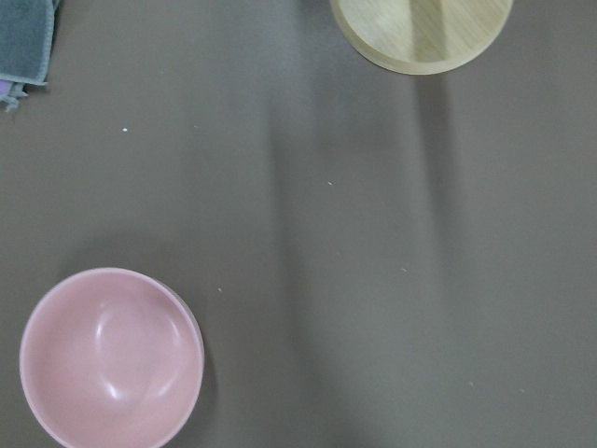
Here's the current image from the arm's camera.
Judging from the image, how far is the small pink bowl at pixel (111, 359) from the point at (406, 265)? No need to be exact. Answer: The small pink bowl at pixel (111, 359) and the point at (406, 265) sit about 255mm from each other.
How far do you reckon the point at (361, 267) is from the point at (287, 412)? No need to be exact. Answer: From the point at (361, 267) to the point at (287, 412) it is 132mm.
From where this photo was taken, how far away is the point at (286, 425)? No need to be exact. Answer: The distance between the camera and the point at (286, 425) comes out to 349mm.
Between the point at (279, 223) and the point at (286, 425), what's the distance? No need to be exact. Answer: The vector from the point at (279, 223) to the point at (286, 425) has a length of 163mm.
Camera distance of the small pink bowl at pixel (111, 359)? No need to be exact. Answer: The camera is separated from the small pink bowl at pixel (111, 359) by 357mm.
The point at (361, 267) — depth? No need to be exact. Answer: The range from the camera to the point at (361, 267) is 350mm.
